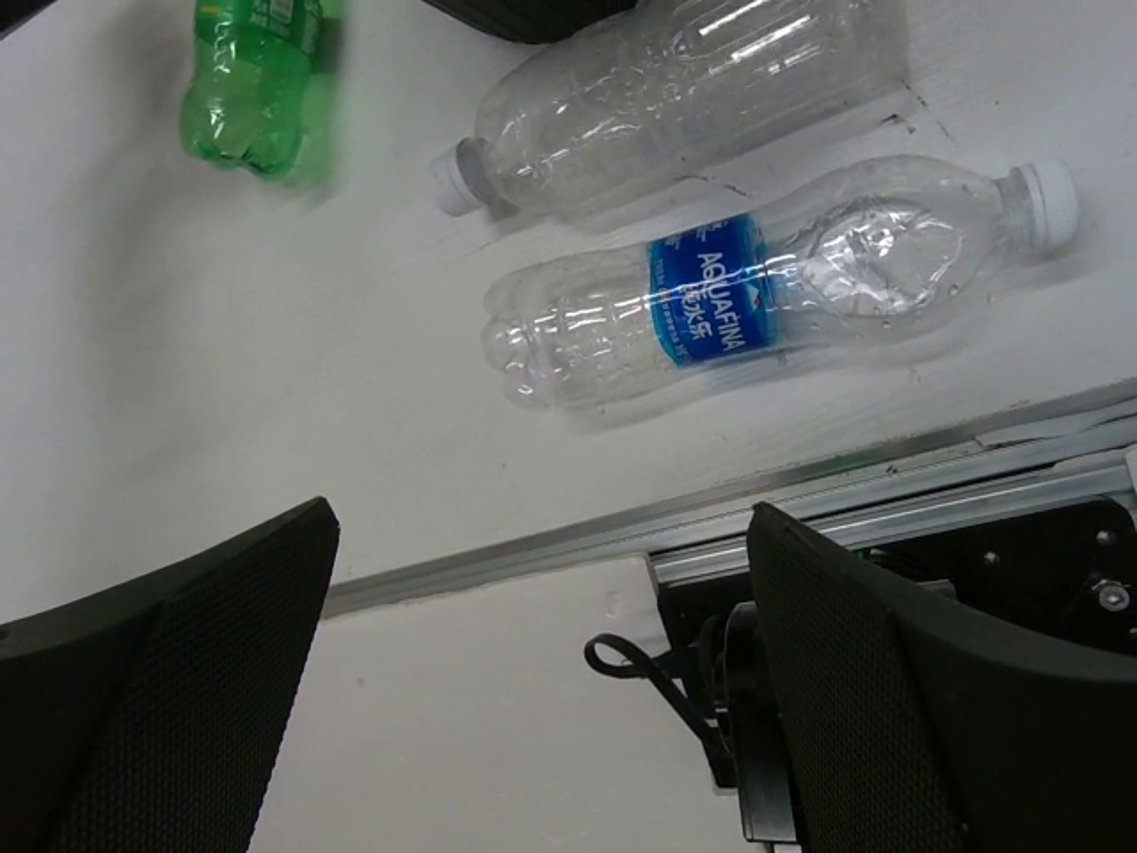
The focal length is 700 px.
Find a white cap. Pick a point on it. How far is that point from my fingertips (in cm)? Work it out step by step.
Where the fingertips would meet: at (539, 514), depth ≈ 14.9 cm
White cap: at (1049, 178), depth ≈ 23.3 cm
Ahead = object depth - fingertip depth = 23.3 - 14.9 = 8.4 cm
Right of the fingertips ≈ 16.9 cm
Down from the fingertips ≈ -10.4 cm
Total distance = √(ahead² + right² + down²) = √(8.4² + 16.9² + (-10.4)²) = 21.5 cm
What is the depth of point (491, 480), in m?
0.39
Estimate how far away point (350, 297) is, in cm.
41.4
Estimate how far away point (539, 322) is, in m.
0.30
